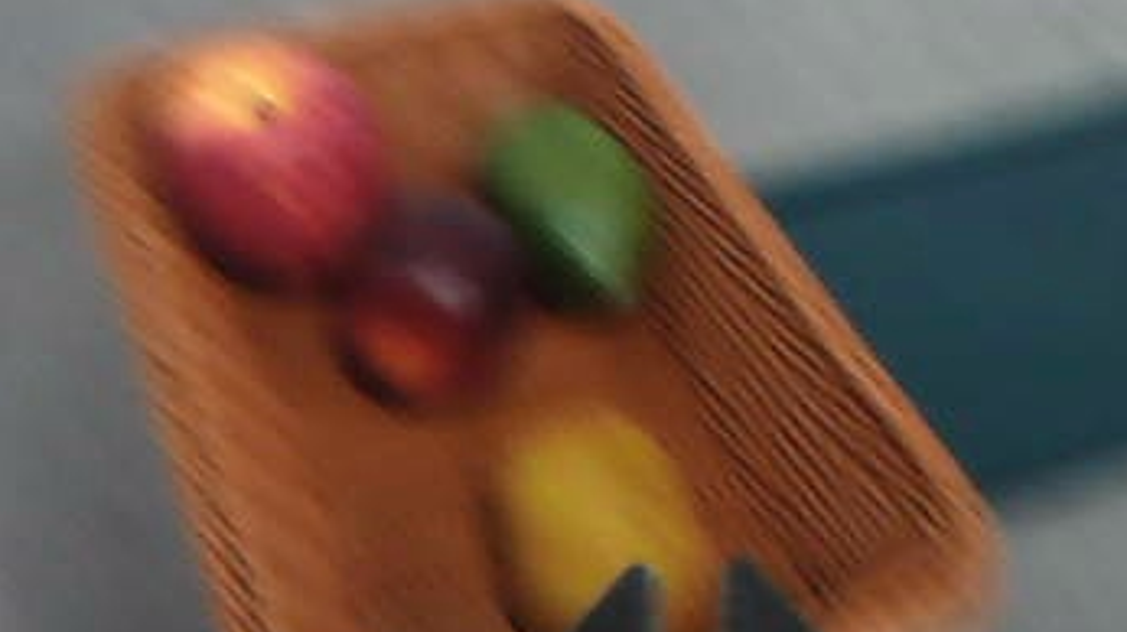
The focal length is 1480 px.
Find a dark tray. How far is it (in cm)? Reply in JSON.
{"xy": [1092, 281], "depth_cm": 56.7}
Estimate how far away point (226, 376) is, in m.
0.442
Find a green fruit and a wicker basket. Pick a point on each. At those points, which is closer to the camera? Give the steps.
Green fruit: pixel (571, 187), depth ≈ 48.7 cm
Wicker basket: pixel (337, 526), depth ≈ 44.1 cm
Comparison: 44.1 < 48.7
Answer: wicker basket
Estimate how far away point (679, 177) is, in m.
0.505
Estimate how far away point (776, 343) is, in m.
0.459
